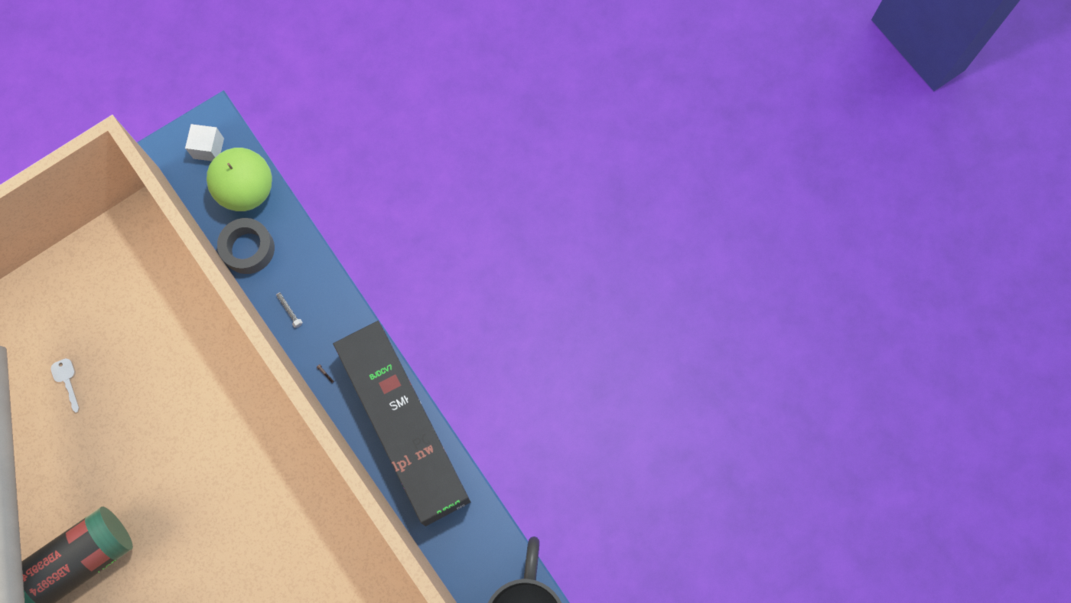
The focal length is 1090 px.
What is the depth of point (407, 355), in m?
1.88
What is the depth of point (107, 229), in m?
1.06
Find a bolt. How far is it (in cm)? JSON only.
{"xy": [289, 311], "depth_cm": 103.1}
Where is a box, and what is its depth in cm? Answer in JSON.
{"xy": [402, 424], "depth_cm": 96.4}
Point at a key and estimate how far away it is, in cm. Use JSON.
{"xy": [66, 377], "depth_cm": 101.5}
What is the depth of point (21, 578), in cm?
91.5
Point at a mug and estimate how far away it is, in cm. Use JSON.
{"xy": [526, 590], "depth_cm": 96.2}
